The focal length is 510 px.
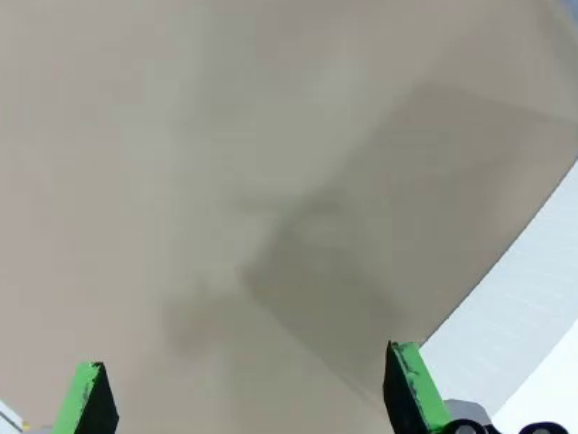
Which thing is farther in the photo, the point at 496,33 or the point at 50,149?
the point at 496,33

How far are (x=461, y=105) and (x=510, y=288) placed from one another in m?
0.148

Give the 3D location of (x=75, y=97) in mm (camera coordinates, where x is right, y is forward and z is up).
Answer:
(-155, 346, 89)

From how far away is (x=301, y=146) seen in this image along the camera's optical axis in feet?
1.230

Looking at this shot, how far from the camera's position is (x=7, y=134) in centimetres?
34.0

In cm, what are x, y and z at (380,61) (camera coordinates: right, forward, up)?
(7.1, 37.8, 11.9)

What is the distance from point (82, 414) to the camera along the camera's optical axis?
110mm

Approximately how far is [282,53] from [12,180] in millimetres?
224

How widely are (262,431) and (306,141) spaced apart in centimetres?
23.3

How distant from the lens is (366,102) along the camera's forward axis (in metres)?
0.379

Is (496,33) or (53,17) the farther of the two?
(496,33)

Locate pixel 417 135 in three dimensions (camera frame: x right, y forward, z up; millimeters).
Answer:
(100, 388, 63)

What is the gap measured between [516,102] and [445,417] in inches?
14.24

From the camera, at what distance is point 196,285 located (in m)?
0.372

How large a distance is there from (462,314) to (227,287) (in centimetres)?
18.8

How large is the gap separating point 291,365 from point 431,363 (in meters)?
0.109

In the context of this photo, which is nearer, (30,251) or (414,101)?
(30,251)

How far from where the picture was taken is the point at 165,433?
37.8 centimetres

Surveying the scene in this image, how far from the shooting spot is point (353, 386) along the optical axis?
39.9 centimetres

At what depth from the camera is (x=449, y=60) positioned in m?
0.386

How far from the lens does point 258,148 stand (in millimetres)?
370
